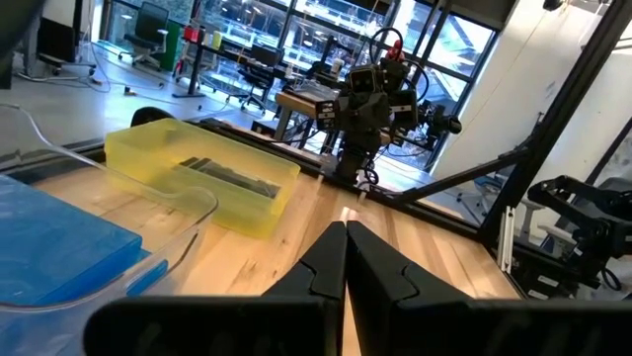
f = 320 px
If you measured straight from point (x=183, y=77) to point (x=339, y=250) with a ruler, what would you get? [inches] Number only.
202.1
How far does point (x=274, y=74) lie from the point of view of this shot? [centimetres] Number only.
421.0
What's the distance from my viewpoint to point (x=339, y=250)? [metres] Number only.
0.080
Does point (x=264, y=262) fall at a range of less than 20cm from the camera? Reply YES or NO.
NO
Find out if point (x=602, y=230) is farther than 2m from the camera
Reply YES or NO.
NO
